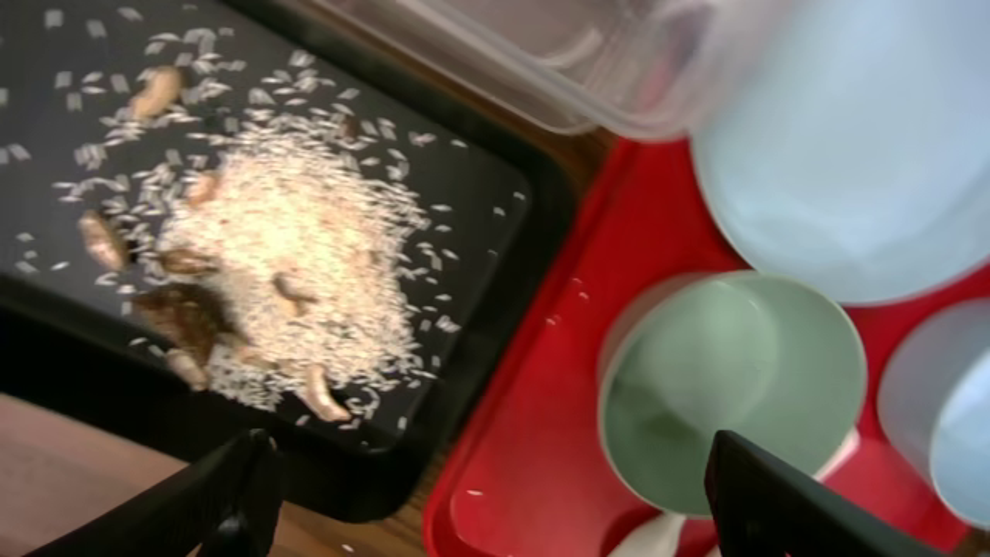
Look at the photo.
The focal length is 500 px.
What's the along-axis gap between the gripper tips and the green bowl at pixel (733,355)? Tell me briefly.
The green bowl at pixel (733,355): 14.6 centimetres.
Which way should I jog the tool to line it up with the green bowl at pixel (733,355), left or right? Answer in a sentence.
For the green bowl at pixel (733,355), it's right.
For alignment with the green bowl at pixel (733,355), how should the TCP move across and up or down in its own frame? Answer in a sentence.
The gripper should go 12.4 centimetres to the right and 7.7 centimetres down.
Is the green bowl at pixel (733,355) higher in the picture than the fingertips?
Yes.
